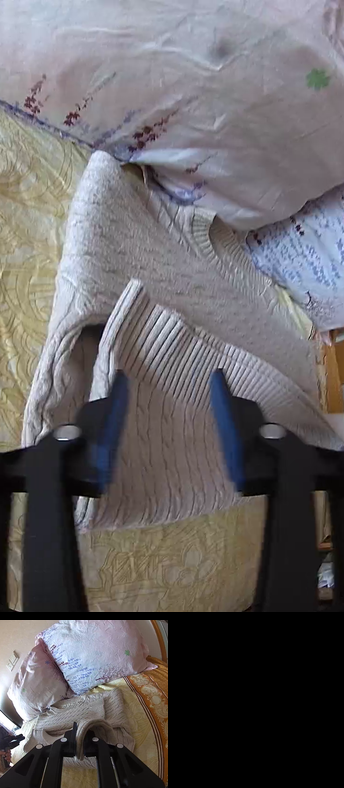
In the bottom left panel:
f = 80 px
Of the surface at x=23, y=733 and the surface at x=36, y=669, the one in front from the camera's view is the surface at x=36, y=669.
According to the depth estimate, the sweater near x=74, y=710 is 31.0 cm from the camera.
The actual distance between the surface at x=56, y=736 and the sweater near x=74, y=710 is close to 12.9 cm.
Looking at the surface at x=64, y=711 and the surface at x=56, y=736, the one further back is the surface at x=64, y=711.
